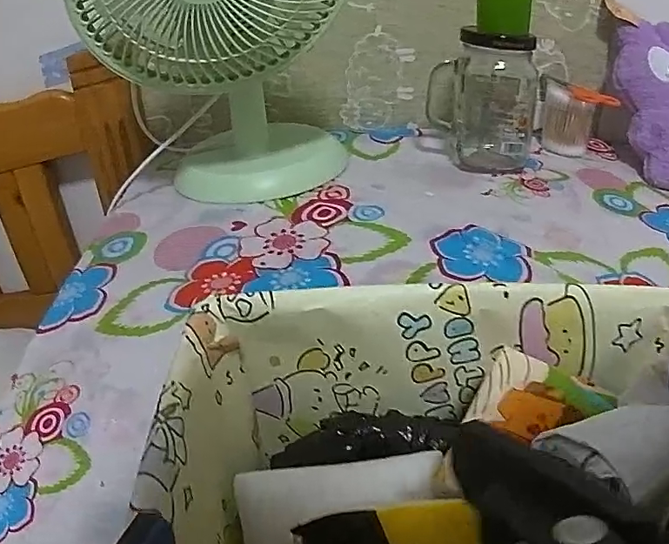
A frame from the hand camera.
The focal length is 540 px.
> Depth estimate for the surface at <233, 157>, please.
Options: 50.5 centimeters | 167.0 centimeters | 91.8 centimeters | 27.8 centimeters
50.5 centimeters
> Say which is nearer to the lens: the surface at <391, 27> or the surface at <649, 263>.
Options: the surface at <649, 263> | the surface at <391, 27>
the surface at <649, 263>
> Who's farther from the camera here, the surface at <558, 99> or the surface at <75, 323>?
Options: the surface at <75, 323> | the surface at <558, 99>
the surface at <558, 99>
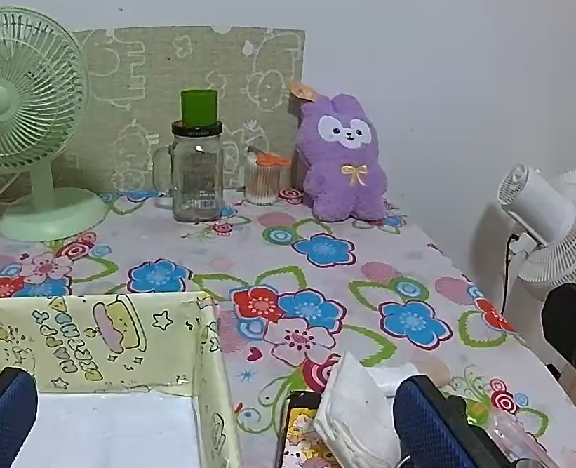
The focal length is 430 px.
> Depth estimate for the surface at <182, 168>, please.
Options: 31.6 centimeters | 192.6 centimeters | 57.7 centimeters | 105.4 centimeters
57.7 centimeters
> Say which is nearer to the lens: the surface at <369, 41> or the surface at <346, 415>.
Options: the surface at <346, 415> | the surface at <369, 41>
the surface at <346, 415>
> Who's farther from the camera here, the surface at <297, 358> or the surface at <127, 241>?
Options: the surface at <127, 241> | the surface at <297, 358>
the surface at <127, 241>
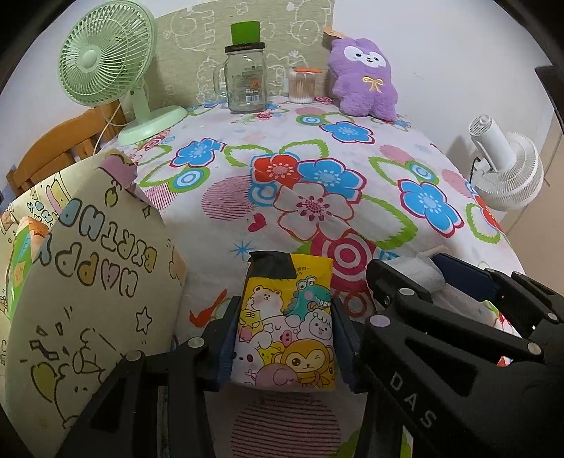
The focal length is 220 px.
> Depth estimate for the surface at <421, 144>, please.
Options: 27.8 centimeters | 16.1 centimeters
27.8 centimeters
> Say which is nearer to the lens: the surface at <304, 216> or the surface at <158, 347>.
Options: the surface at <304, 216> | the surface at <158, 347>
the surface at <158, 347>
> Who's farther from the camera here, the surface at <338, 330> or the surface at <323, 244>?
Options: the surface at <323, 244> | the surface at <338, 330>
the surface at <323, 244>
